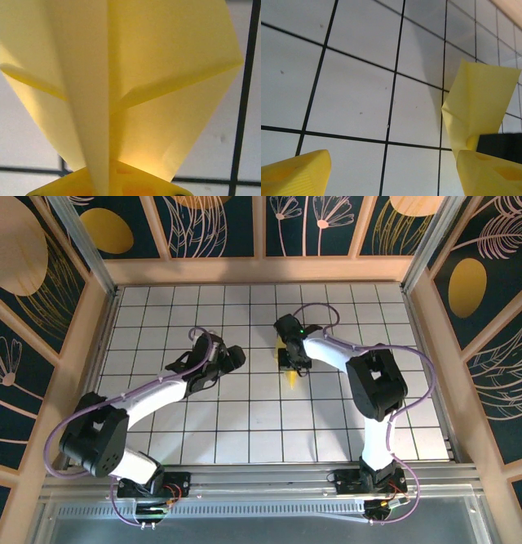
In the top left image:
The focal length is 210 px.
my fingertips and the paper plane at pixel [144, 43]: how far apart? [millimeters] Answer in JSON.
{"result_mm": 65}
